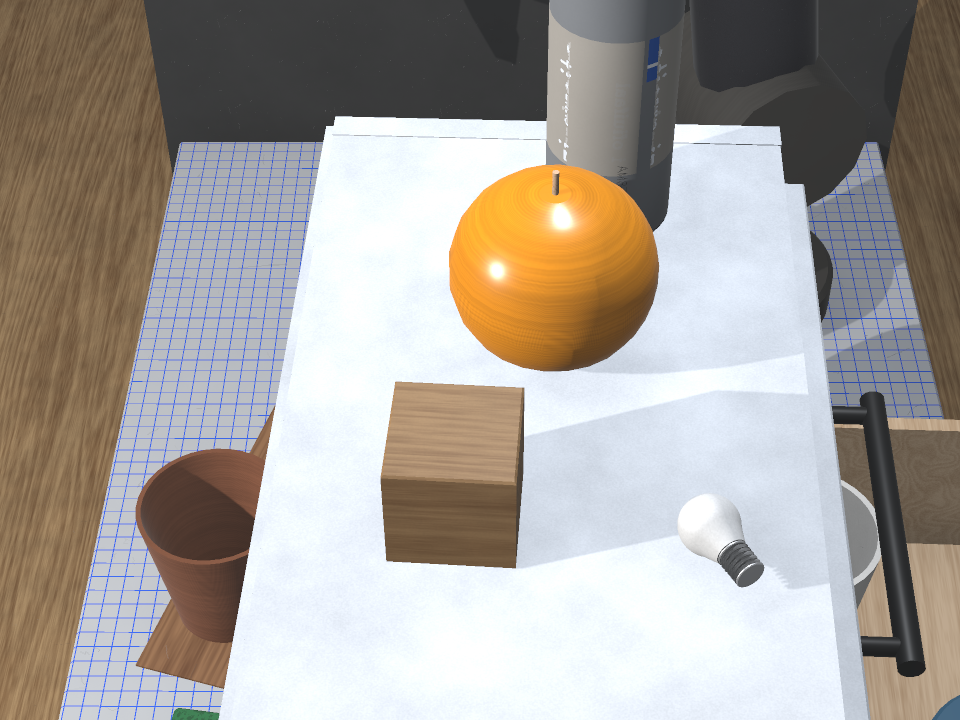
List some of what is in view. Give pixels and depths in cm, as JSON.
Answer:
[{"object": "bulb", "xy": [719, 536], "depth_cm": 62.2}, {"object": "block", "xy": [453, 474], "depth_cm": 60.6}]

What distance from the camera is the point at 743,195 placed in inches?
30.79

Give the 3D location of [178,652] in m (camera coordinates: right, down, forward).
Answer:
(-0.186, 0.181, 1.102)

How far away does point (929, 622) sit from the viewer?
0.933 metres

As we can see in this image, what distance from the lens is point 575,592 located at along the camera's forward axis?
2.060 ft

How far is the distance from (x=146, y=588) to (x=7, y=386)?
1.098 m

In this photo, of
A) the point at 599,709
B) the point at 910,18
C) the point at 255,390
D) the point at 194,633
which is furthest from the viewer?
the point at 910,18

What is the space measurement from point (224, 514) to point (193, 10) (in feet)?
1.479

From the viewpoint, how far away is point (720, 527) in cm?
62.3

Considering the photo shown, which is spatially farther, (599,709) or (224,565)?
(224,565)

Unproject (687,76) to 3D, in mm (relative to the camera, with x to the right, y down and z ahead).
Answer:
(138, -189, 1188)

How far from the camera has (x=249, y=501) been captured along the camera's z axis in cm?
111.2

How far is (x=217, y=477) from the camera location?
110.5 cm

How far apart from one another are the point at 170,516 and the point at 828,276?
50.8 cm

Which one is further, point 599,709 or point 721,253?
point 721,253

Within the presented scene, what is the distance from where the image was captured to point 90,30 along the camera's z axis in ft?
8.882

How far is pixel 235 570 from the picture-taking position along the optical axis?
3.421ft

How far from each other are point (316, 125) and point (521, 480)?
85.1 cm
